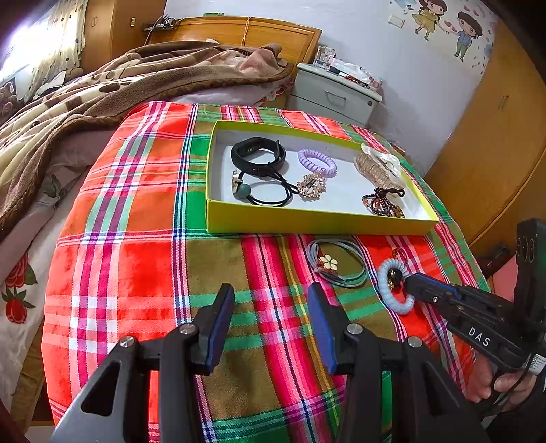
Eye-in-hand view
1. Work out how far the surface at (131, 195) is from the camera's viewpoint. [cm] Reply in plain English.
The surface at (131, 195) sits about 16.1 centimetres away.
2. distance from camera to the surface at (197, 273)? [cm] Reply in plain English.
It's roughly 13.6 centimetres from the lens.
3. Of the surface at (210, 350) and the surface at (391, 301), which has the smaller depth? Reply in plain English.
The surface at (210, 350) is closest.
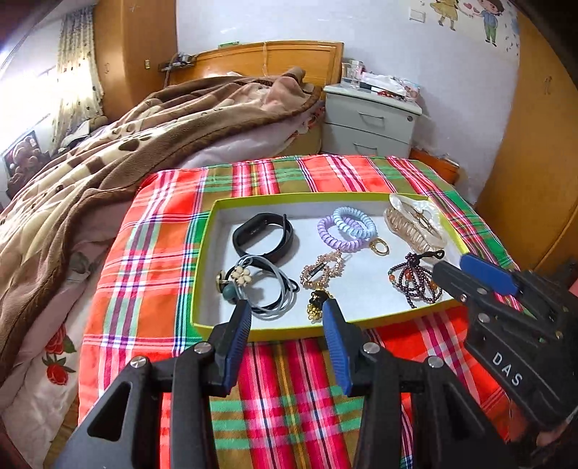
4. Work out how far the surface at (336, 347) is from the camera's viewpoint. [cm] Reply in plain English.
The surface at (336, 347) sits about 8.6 centimetres away.
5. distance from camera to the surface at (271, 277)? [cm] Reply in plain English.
It's roughly 20.3 centimetres from the lens.
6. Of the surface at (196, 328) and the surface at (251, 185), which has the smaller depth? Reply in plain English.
The surface at (196, 328) is closest.
